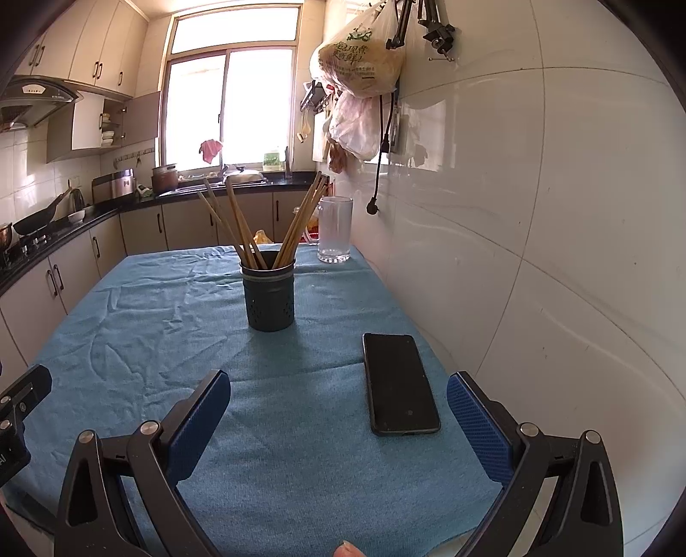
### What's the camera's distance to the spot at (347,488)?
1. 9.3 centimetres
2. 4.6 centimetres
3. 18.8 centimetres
3

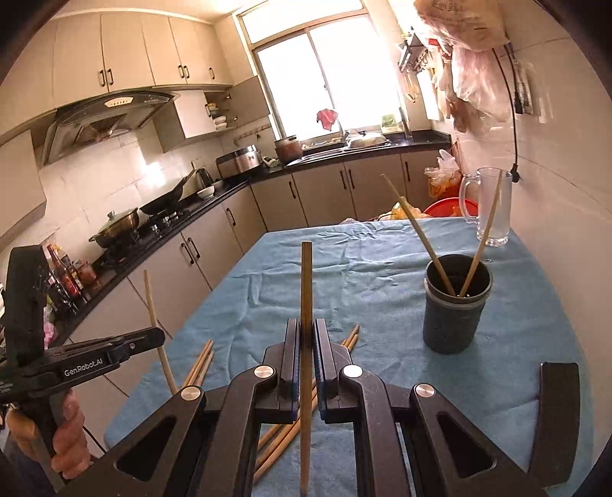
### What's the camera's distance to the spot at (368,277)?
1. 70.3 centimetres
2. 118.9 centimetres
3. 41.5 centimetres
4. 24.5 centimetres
3

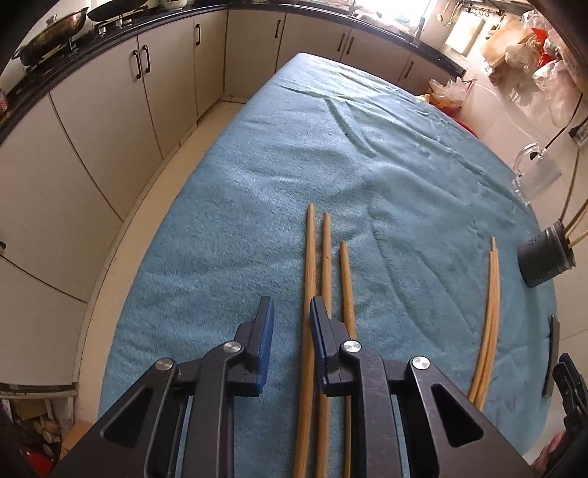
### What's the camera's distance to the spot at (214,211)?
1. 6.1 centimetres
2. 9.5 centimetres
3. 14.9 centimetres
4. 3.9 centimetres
3

